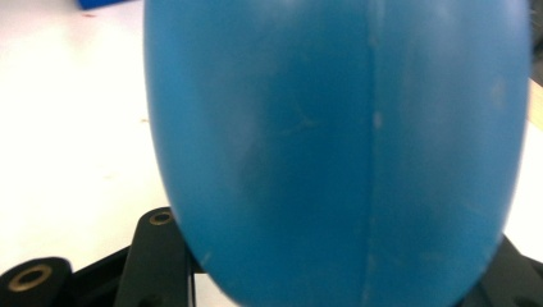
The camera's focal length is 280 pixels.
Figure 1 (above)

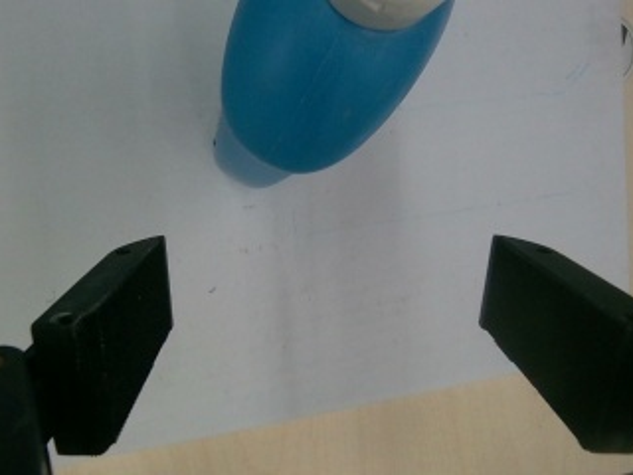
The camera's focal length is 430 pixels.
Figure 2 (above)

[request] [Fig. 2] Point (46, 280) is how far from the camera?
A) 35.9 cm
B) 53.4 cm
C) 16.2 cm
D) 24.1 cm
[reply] D) 24.1 cm
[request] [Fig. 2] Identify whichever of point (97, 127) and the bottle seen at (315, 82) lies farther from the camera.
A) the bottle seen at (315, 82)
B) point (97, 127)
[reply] B) point (97, 127)
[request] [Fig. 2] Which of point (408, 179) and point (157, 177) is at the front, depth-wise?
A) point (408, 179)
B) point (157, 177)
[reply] B) point (157, 177)
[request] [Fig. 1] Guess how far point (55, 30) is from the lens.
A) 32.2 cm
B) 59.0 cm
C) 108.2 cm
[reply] A) 32.2 cm
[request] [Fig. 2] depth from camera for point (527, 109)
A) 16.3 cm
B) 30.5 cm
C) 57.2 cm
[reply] B) 30.5 cm
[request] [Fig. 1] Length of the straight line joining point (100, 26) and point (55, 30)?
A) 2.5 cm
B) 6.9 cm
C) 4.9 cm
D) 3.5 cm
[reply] C) 4.9 cm
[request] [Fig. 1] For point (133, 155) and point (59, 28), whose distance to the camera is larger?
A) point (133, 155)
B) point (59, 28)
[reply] B) point (59, 28)
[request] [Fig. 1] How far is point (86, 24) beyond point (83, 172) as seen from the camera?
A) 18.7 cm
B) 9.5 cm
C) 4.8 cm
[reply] B) 9.5 cm
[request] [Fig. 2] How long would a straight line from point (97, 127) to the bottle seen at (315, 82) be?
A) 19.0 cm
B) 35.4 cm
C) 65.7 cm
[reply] A) 19.0 cm
